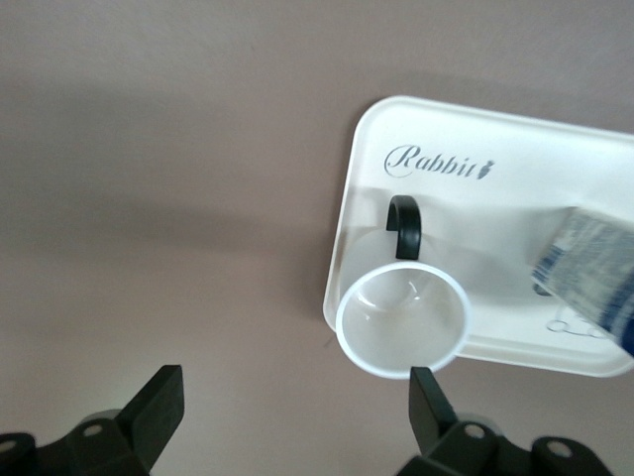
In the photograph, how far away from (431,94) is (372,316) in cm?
19.5

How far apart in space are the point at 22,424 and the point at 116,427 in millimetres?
467

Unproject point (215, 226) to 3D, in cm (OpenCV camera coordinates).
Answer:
(-9.3, -1.4, 34.0)

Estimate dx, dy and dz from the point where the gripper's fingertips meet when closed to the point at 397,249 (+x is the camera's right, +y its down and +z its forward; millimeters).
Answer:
(63, -57, 96)

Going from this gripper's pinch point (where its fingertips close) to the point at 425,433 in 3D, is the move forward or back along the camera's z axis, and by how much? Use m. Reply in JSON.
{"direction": "back", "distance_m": 0.039}

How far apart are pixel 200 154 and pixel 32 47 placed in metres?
0.146

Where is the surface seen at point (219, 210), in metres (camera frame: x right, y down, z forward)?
(-0.088, -0.027, 0.335)

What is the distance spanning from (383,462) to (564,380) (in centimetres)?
21.4

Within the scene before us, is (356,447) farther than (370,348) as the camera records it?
Yes

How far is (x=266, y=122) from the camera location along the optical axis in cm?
30.6

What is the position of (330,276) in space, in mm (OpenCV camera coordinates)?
(9, 30, 340)

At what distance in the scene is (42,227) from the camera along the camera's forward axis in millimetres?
348

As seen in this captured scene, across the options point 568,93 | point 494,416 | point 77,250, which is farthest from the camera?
point 494,416

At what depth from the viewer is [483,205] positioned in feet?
1.053

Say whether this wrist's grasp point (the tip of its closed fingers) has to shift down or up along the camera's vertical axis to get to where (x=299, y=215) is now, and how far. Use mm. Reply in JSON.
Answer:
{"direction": "up", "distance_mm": 85}

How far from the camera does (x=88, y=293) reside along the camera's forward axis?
37.1 centimetres

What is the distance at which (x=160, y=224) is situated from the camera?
342 millimetres

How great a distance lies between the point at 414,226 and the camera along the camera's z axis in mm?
256

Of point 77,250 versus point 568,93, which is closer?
point 568,93

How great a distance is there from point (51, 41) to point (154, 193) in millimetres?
133

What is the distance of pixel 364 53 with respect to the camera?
0.285 m

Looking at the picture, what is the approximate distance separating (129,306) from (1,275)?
125 millimetres

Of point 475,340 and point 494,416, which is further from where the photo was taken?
point 494,416

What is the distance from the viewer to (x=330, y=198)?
12.88 inches

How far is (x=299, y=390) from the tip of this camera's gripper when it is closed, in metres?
0.258

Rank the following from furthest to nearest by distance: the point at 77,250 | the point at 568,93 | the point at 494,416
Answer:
1. the point at 494,416
2. the point at 77,250
3. the point at 568,93

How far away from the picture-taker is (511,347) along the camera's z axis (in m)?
0.373
